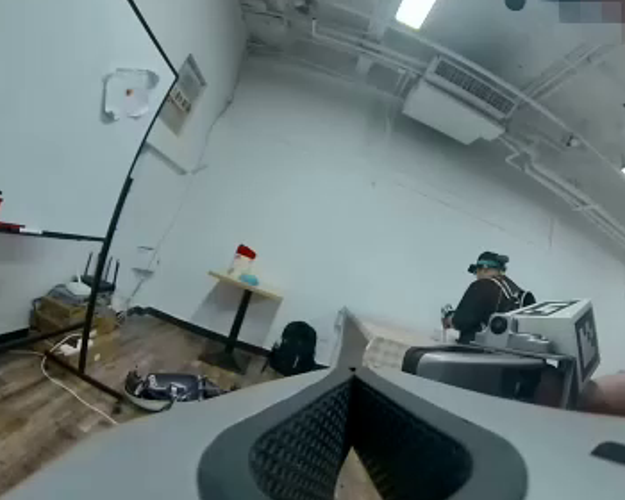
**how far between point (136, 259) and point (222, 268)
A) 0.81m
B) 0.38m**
A

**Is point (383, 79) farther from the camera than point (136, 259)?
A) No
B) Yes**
B

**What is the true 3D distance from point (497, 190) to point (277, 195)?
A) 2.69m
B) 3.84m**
A

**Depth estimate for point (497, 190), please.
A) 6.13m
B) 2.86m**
B

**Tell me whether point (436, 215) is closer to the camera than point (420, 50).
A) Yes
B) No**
B

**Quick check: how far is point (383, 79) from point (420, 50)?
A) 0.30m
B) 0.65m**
B

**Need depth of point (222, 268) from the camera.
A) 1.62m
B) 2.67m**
B

